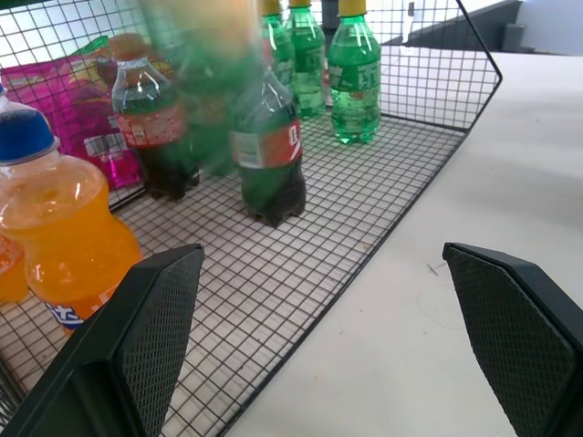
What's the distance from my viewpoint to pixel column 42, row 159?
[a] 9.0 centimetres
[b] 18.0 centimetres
[b]

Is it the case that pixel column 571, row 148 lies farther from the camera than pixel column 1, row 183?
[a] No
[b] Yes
[b]

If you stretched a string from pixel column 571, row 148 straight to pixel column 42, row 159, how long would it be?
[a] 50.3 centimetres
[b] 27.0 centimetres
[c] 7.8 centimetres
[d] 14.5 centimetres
[a]

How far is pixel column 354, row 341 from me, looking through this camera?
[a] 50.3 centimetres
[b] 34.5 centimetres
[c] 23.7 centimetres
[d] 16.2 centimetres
[c]

